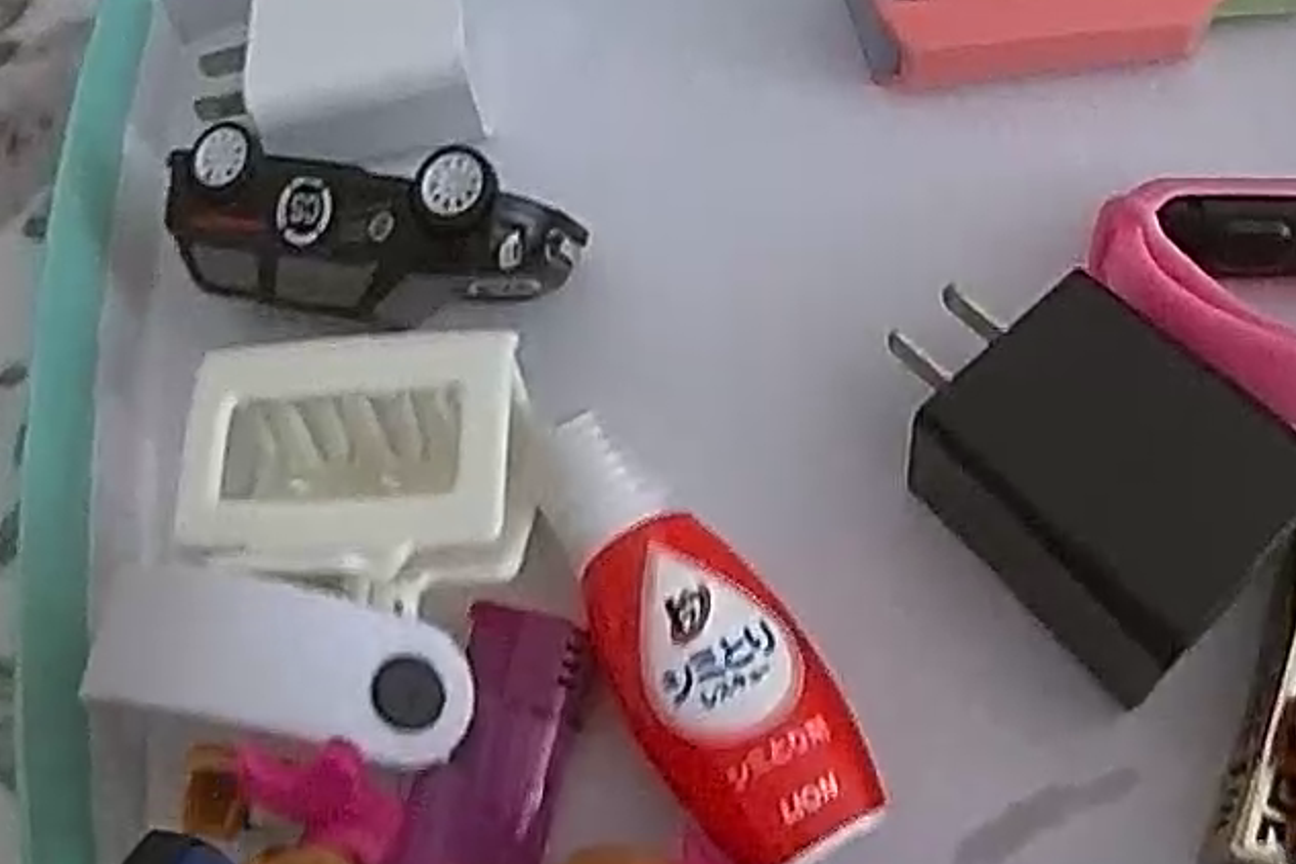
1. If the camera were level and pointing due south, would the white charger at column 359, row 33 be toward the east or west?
east
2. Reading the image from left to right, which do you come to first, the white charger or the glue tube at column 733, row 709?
the white charger
